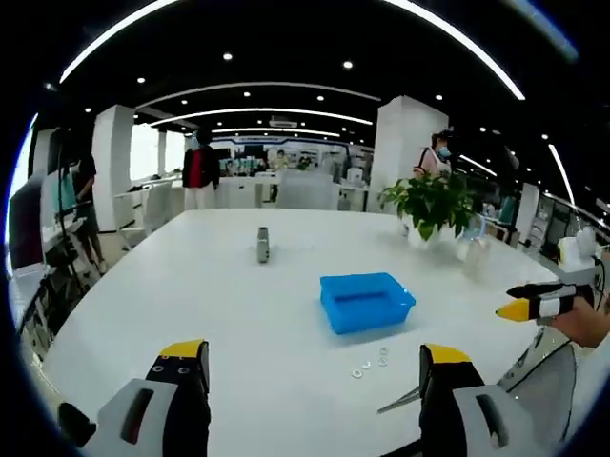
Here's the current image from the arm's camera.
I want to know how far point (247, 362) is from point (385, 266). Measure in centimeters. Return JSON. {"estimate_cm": 47.3}
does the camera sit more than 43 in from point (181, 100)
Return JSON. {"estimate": true}
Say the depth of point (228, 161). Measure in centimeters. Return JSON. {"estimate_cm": 471.4}
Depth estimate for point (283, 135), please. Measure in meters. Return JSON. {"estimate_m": 4.911}
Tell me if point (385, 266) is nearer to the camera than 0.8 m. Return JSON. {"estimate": true}
